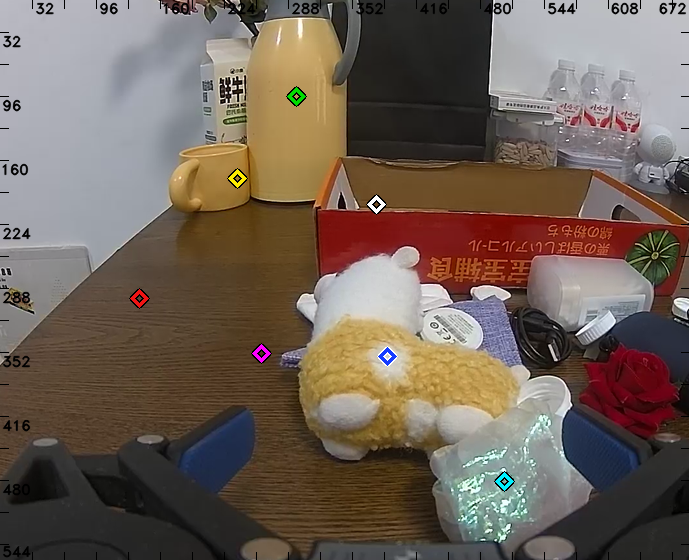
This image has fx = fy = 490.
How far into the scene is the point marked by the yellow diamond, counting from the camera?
62.4 cm.

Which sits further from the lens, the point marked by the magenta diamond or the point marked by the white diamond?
The point marked by the white diamond.

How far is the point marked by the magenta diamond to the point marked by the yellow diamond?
36.8 cm.

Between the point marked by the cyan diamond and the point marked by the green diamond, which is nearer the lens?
The point marked by the cyan diamond.

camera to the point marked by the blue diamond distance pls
21.0 cm.

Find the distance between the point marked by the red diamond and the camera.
39.8 cm.

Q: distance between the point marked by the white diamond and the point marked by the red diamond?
30.6 cm.

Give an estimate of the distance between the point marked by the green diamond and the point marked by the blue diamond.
46.7 cm.

